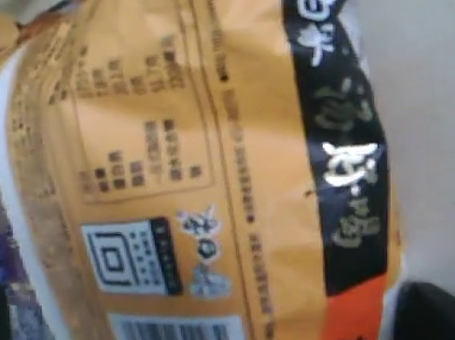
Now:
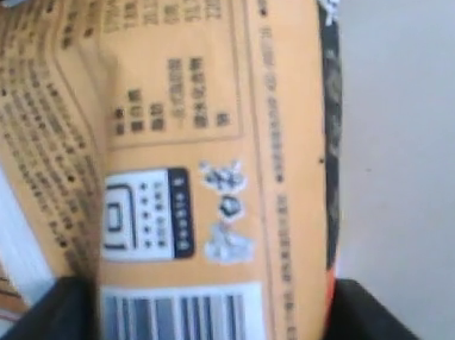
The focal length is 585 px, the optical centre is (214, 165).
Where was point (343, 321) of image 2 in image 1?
on the gripper
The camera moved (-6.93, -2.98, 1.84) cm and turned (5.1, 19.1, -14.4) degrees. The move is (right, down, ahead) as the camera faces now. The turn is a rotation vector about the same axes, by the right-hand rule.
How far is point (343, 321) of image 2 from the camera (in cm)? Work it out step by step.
Match in image 1: it moves with the camera, so can't triangulate
Depth: about 10.4 cm
